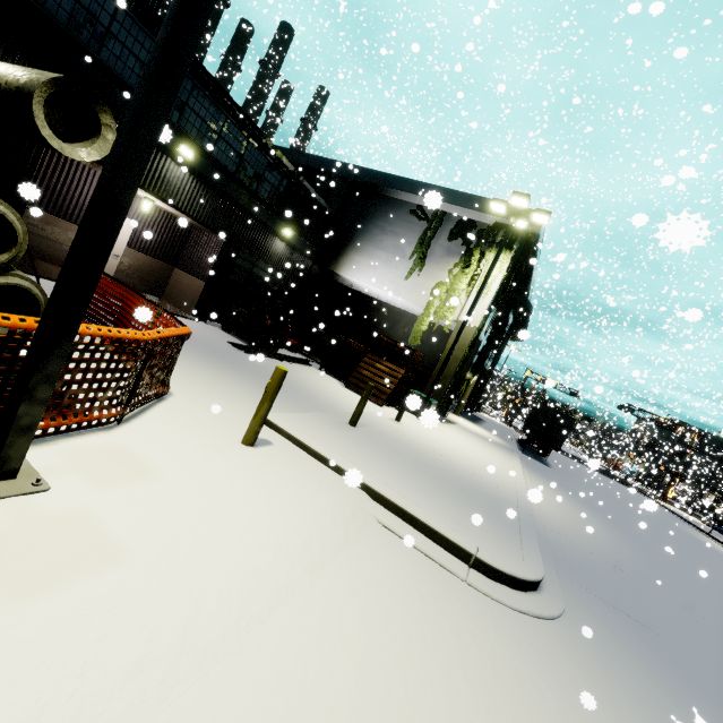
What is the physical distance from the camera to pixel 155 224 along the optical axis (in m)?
14.2

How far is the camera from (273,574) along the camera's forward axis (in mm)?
3283

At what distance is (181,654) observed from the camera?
2.30m

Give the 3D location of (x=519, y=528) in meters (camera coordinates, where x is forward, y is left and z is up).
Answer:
(7.25, -3.17, -3.35)

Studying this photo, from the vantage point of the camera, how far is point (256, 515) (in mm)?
3920

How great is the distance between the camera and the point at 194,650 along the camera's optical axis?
2367mm

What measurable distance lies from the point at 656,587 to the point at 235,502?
413 inches

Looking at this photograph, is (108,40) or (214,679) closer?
(214,679)

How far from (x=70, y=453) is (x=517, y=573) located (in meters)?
5.73

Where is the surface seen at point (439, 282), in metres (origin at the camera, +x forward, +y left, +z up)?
(18.53, -4.00, 4.05)

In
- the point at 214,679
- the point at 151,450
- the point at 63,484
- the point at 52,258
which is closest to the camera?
the point at 214,679

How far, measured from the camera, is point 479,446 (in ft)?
53.3

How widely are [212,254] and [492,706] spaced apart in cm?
1569

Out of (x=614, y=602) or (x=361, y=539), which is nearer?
(x=361, y=539)

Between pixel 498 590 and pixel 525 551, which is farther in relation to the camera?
pixel 525 551

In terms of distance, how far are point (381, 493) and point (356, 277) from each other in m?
16.1

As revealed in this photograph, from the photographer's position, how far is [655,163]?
6.82 meters

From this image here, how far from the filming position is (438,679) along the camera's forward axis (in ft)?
10.1

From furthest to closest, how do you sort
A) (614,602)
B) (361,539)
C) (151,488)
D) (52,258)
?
(52,258) > (614,602) > (361,539) > (151,488)

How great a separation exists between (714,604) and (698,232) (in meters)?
13.6

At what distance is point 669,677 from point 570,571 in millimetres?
2162

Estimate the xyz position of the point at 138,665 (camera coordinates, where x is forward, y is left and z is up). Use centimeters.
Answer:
(210, 129, -177)

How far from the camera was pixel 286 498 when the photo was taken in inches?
180
